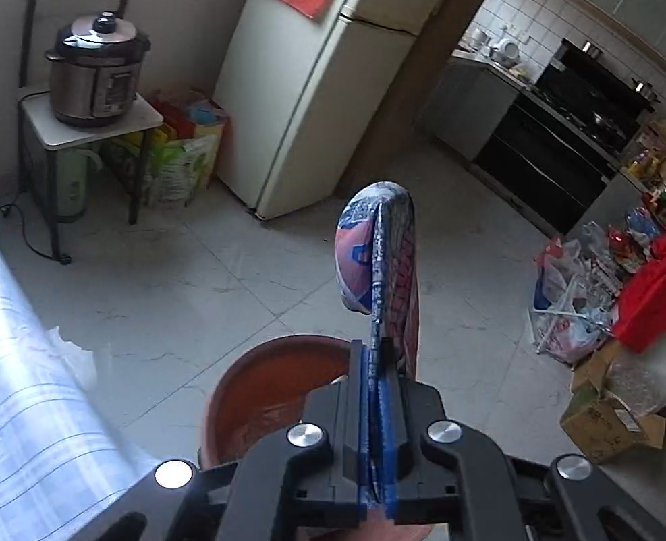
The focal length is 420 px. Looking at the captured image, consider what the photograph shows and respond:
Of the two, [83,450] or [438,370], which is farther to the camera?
[438,370]

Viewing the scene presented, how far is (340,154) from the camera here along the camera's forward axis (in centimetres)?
165.9

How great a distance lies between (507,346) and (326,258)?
0.891 meters

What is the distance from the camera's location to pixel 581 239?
2329 mm

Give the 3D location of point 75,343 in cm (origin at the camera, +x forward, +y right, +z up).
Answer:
(97.5, -71.4, -20.5)

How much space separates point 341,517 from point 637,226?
2531mm

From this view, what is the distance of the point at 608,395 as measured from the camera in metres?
1.358

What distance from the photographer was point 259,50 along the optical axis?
4.238 ft

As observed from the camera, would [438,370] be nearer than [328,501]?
No

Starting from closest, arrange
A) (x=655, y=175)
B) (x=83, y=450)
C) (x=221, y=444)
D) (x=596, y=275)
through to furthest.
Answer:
1. (x=83, y=450)
2. (x=221, y=444)
3. (x=596, y=275)
4. (x=655, y=175)

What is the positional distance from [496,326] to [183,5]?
1855 millimetres

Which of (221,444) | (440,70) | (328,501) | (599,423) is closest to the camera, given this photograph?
(328,501)

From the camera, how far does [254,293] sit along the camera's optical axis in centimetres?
136.8

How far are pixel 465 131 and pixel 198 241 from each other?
2.258m

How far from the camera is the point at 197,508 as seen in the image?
0.213 ft

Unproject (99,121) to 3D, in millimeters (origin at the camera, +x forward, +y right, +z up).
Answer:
(923, -626, 380)

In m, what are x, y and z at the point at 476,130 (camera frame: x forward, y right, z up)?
(2.809, 1.044, 1.031)

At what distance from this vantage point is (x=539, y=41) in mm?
2665

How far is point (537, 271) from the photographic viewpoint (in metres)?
2.331

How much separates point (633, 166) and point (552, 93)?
875 millimetres

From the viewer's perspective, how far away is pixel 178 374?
106.2cm

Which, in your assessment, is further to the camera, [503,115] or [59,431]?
[503,115]

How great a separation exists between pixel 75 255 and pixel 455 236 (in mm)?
1830
